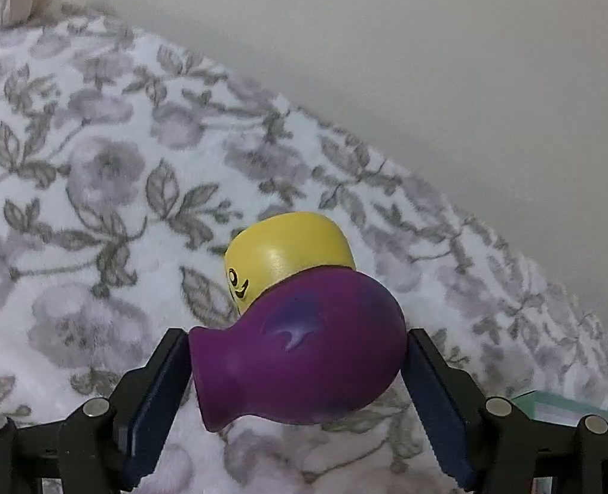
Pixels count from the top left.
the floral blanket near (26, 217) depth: 8 in
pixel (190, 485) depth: 6 in
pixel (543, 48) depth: 10 in
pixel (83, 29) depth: 13 in
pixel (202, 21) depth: 15 in
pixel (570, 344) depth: 13 in
